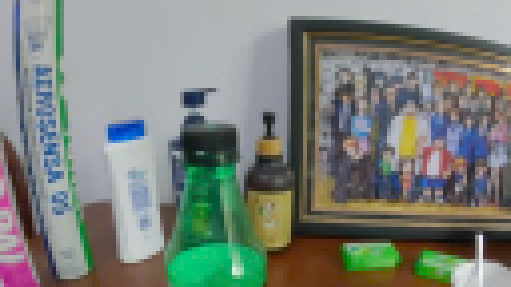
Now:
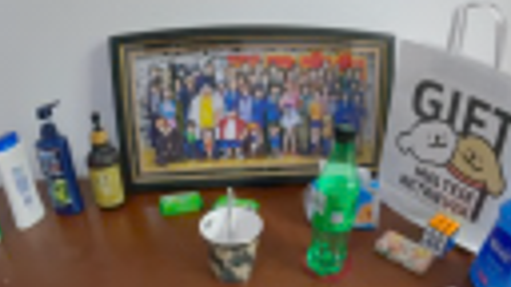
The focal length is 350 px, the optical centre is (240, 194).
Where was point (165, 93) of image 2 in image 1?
[359, 105]
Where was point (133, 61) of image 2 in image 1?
[319, 57]
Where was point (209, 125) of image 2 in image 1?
[410, 155]
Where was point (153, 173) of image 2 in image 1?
[328, 212]
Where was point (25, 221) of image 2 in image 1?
[135, 251]
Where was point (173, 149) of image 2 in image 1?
[360, 182]
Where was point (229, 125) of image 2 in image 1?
[433, 158]
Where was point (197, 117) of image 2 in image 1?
[397, 142]
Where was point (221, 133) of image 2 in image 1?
[423, 167]
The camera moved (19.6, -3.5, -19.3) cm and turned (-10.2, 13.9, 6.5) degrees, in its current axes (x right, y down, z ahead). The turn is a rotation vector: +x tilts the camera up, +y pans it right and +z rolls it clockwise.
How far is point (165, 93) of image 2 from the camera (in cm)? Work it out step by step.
In image 1: (359, 105)
Lens distortion: too large to triangulate
Estimated depth ≈ 70.6 cm
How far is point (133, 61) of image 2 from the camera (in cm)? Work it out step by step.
In image 1: (319, 57)
Lens distortion: too large to triangulate
Estimated depth ≈ 66.9 cm
